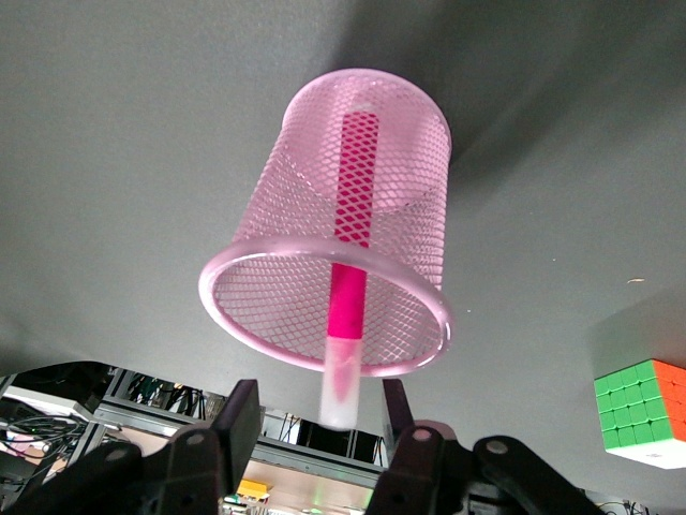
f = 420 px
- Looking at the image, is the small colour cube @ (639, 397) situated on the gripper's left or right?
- Right.
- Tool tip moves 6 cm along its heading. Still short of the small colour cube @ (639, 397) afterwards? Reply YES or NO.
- YES.
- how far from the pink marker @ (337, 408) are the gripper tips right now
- 1.4 cm.
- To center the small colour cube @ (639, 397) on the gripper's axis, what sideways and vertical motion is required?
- 23.4 cm right, 5.4 cm down.
